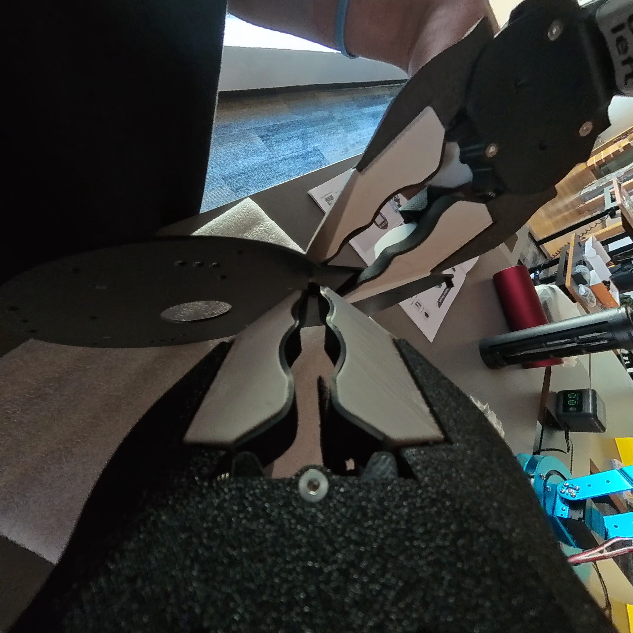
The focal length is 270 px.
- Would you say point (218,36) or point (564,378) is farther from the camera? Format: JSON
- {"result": "point (564,378)"}
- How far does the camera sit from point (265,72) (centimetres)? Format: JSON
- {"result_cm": 187.9}
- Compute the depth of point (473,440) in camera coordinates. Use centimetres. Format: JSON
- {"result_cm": 6.3}
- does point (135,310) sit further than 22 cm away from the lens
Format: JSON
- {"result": false}
